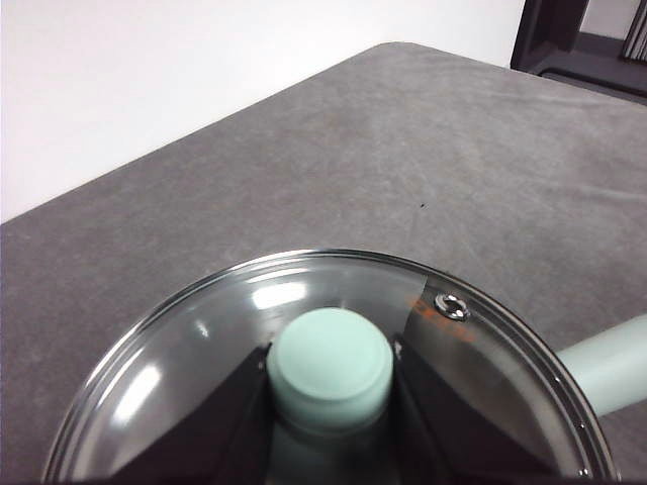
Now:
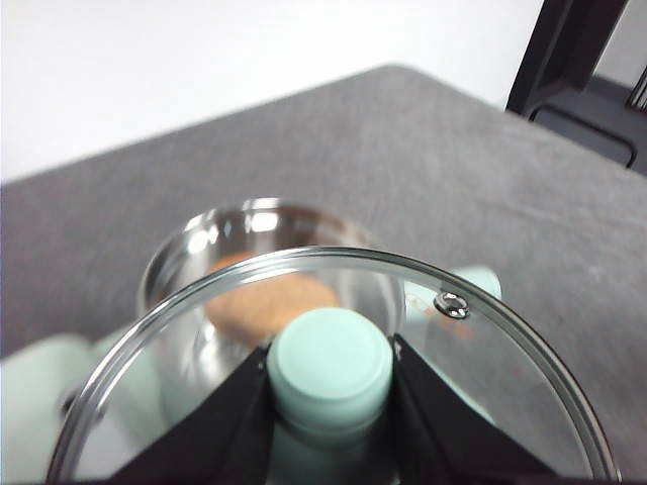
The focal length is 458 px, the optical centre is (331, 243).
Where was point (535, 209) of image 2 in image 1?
[615, 190]
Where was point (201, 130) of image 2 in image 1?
[172, 155]
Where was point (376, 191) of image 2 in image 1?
[408, 199]
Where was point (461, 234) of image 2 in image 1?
[535, 240]
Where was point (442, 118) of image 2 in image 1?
[463, 95]
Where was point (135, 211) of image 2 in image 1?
[94, 280]
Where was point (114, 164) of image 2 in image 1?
[62, 216]
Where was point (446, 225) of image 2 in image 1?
[511, 231]
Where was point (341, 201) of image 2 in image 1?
[366, 220]
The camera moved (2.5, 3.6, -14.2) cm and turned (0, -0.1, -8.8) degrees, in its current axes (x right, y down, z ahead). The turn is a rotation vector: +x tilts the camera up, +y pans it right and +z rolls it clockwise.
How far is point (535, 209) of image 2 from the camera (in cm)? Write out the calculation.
In image 1: (615, 190)
Lens distortion: small
Without the rotation = (615, 190) rotated by (0, 0.1, 8.8) degrees = (621, 234)
Shift in x = 621 − 535 = 86 px
Pixels from centre = 621 − 331 = 290 px
Depth = (focal length × move right − pixels from centre × move ahead) ÷ shift = (458 × 2.5 − 290 × (-14.2)) ÷ 86 = (1145 − (-4118)) ÷ 86 = 5263 ÷ 86 = 61.2 cm
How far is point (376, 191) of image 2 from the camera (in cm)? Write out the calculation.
In image 1: (408, 199)
Lens distortion: small
Without the rotation = (408, 199) rotated by (0, 0.1, 8.8) degrees = (415, 211)
Shift in x = 415 − 376 = 39 px
Pixels from centre = 415 − 331 = 84 px
Depth = (focal length × move right − pixels from centre × move ahead) ÷ shift = (458 × 2.5 − 84 × (-14.2)) ÷ 39 = (1145 − (-1192.8)) ÷ 39 = 2337.8 ÷ 39 = 59.9 cm
